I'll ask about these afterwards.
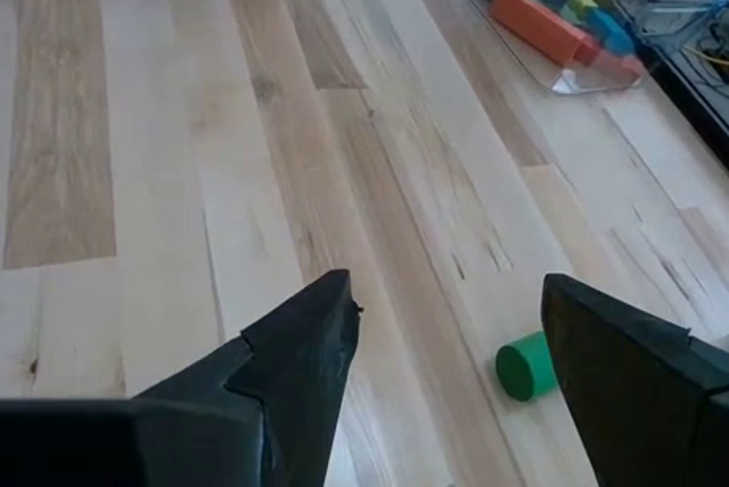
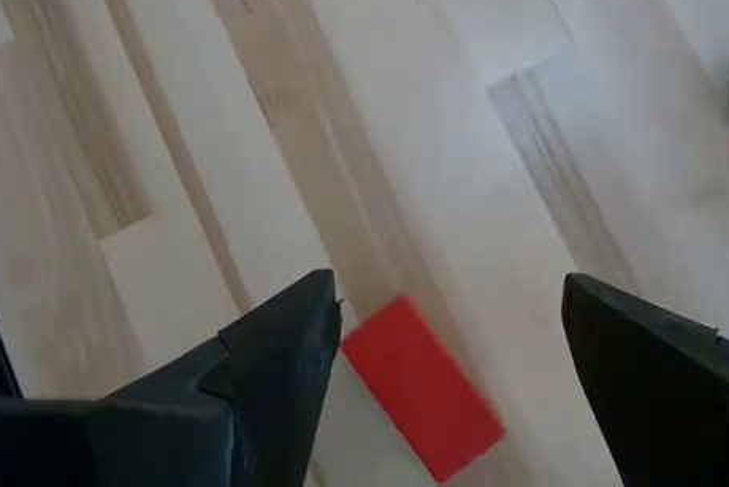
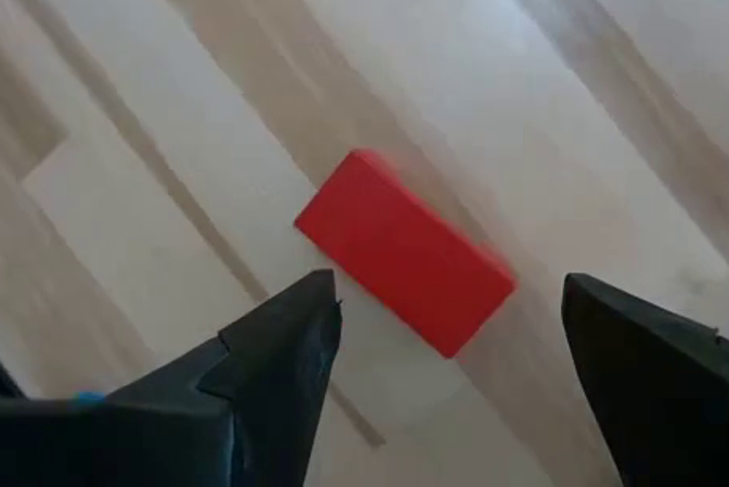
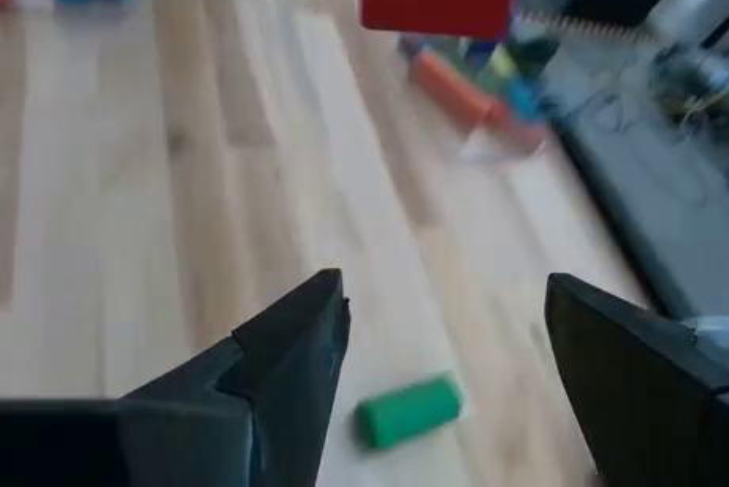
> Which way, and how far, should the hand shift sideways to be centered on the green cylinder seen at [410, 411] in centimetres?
Should be 0.8 cm left.
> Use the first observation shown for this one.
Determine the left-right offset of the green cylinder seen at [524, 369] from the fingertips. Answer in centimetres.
4.9 cm right, roughly.
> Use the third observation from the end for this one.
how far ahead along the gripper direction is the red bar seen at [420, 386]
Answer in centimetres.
Approx. 4.9 cm.
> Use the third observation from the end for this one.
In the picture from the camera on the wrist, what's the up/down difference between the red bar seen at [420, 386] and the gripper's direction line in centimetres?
You need 6.6 cm down.
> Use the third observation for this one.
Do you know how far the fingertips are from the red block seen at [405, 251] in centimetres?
It measures 3.7 cm.
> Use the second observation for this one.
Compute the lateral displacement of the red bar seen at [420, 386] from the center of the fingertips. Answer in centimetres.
0.5 cm left.
